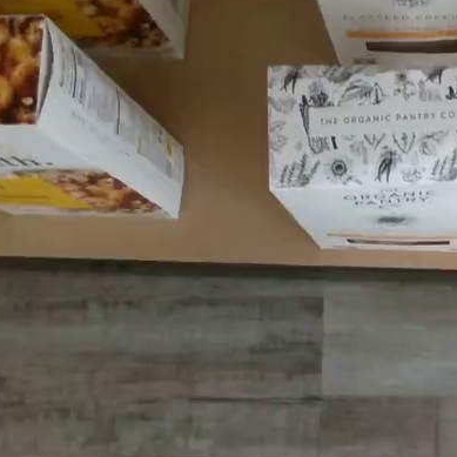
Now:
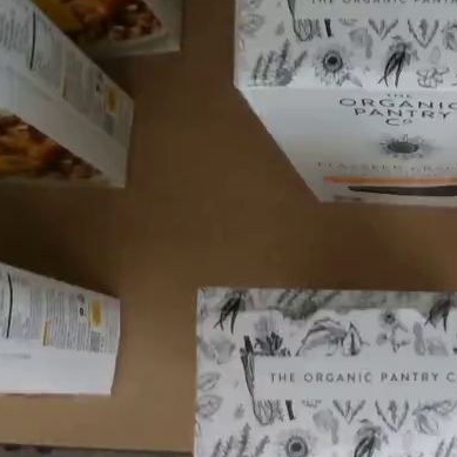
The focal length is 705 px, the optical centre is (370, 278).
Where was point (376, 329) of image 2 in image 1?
[393, 85]
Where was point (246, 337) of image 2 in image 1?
[303, 96]
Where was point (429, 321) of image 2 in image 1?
[429, 78]
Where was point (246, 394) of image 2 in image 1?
[304, 133]
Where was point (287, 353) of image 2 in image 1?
[331, 104]
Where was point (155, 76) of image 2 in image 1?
out of view
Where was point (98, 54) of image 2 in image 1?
out of view
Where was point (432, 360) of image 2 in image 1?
[431, 104]
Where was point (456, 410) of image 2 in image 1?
[447, 138]
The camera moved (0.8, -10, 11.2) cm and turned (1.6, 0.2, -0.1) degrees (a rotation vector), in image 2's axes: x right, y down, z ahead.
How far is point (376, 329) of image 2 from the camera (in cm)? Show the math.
Match in image 1: (393, 85)
Lens distortion: small
Without the rotation = (393, 85) rotated by (-1.6, -0.2, 0.1) degrees = (391, 106)
Parallax in y = 106 - 329 = -223 px
Pixels from centre = 106 - 278 = -172 px
Depth = (focal length · move down - pixels from centre · move ahead) / parallax = (705 · (-10) - (-172) · 11.2) / (-223) = (-7050 - (-1926.4)) / (-223) = -5123.6 / (-223) = 23.0 cm
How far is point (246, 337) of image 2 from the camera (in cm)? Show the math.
Match in image 1: (303, 96)
Lens distortion: small
Without the rotation = (303, 96) rotated by (-1.6, -0.2, 0.1) degrees = (301, 117)
Parallax in y = 117 - 337 = -220 px
Pixels from centre = 117 - 278 = -161 px
Depth = (focal length · move down - pixels from centre · move ahead) / parallax = (705 · (-10) - (-161) · 11.2) / (-220) = (-7050 - (-1803.2)) / (-220) = -5246.8 / (-220) = 23.8 cm
